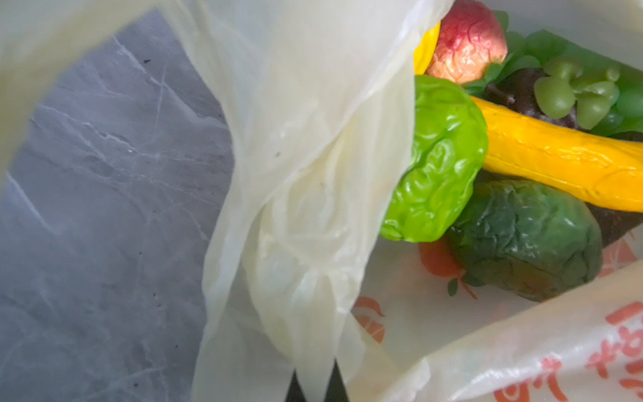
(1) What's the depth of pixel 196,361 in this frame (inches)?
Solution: Around 5.3 in.
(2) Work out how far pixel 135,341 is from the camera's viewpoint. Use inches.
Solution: Close to 5.2 in.
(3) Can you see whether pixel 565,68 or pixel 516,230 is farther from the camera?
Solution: Pixel 565,68 is deeper.
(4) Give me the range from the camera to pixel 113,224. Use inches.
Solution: Approximately 5.5 in.
